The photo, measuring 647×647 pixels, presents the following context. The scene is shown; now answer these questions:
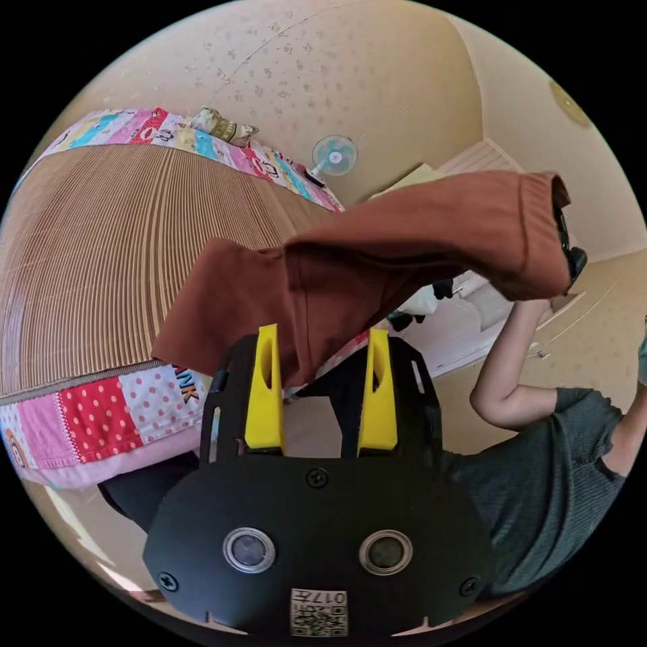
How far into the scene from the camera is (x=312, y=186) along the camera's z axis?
1.437 metres

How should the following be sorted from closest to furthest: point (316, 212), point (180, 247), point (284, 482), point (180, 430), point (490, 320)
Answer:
point (284, 482) → point (180, 430) → point (180, 247) → point (316, 212) → point (490, 320)

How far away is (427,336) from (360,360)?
2722 mm

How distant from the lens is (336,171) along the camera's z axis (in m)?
1.504

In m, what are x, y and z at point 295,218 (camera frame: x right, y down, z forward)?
(-0.161, -0.582, 0.876)

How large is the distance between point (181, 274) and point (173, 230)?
0.161 metres

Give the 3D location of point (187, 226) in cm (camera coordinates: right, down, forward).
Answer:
(-38.5, -29.1, 39.4)

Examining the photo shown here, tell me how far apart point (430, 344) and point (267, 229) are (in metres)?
3.101

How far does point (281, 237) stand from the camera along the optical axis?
2.291 ft

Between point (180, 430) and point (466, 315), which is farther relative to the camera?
point (466, 315)

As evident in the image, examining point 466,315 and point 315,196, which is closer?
point 315,196

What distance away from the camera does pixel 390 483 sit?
4.4 centimetres

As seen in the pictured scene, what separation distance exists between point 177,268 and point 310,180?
180.6 cm

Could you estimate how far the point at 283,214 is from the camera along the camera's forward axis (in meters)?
0.814

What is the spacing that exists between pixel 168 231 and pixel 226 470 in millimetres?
563

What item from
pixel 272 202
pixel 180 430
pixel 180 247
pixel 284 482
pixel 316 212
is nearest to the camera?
pixel 284 482

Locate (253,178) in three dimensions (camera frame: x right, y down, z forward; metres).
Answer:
(-0.403, -0.846, 0.801)

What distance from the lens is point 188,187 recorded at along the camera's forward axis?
1.452 feet

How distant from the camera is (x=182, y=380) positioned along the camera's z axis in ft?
0.858

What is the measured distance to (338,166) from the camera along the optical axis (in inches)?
56.89

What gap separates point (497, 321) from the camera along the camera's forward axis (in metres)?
2.336

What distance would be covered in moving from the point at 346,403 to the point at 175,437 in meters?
0.567
